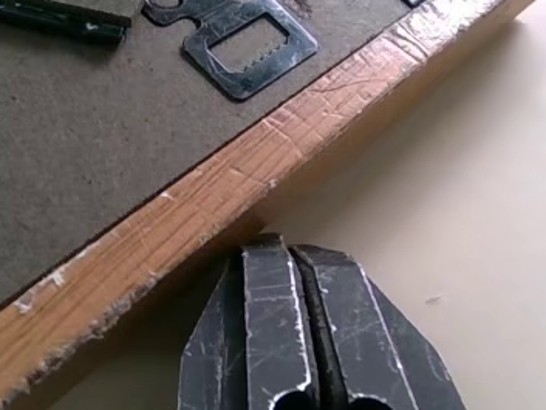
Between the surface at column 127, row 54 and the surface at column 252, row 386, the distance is 6.3 cm.
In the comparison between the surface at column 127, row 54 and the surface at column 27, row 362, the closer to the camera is the surface at column 27, row 362.
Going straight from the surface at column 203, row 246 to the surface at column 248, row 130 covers 2.1 cm.
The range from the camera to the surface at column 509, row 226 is 12.6 cm.
